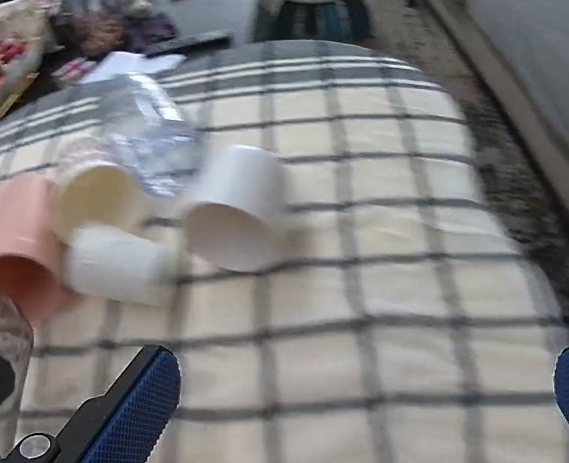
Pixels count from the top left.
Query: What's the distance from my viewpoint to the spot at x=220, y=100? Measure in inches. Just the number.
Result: 17.9
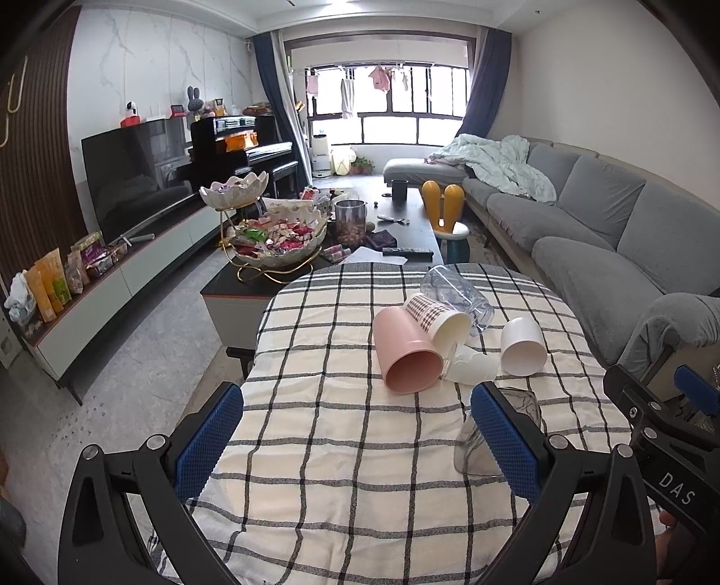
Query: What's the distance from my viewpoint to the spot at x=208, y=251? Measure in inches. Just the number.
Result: 77.8
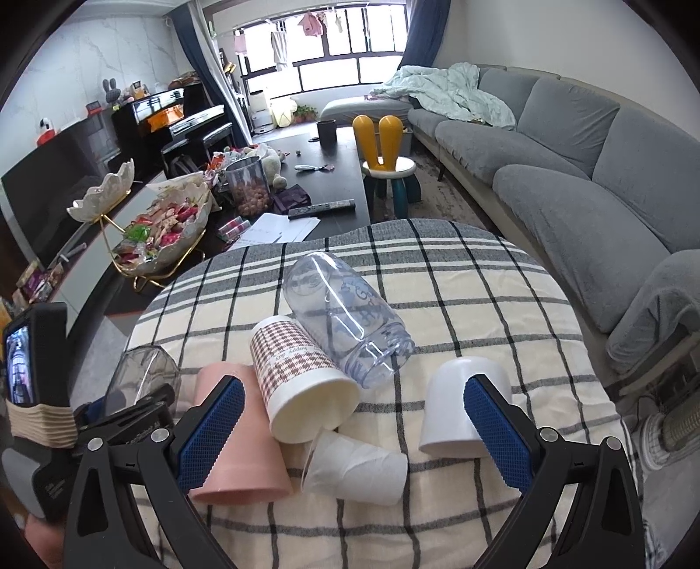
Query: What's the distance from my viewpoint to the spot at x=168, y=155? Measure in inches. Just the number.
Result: 62.8
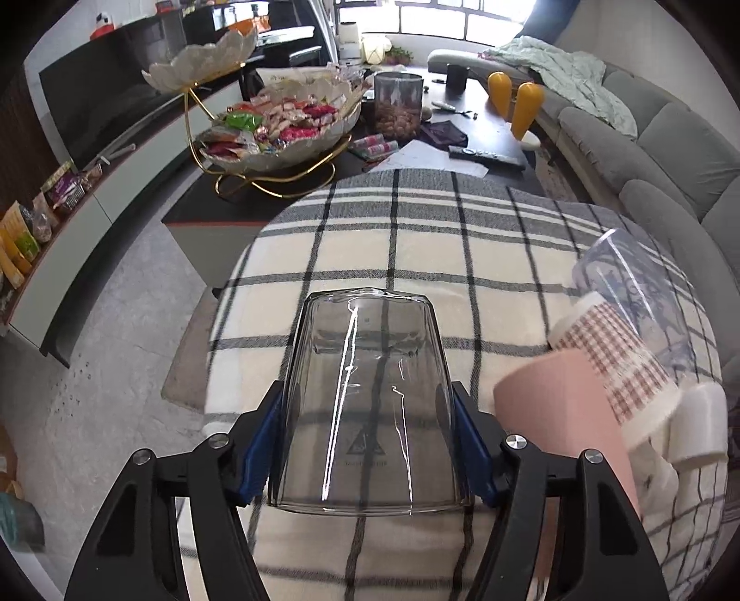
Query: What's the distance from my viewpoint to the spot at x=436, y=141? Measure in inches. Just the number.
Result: 19.0
